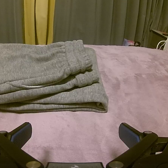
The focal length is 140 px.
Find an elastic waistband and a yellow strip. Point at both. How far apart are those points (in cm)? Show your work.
Elastic waistband: pixel (76, 55), depth ≈ 34.3 cm
Yellow strip: pixel (39, 0), depth ≈ 97.6 cm
Difference across the image ≈ 75.0 cm
Depth difference = 97.6 − 34.3 = 63.3 cm
Straight-line distance = √(difference across the image² + depth difference²) = √(75.0² + 63.3²) = 98.1 cm
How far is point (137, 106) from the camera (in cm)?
33.1
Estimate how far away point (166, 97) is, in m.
0.360
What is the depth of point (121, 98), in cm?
35.2
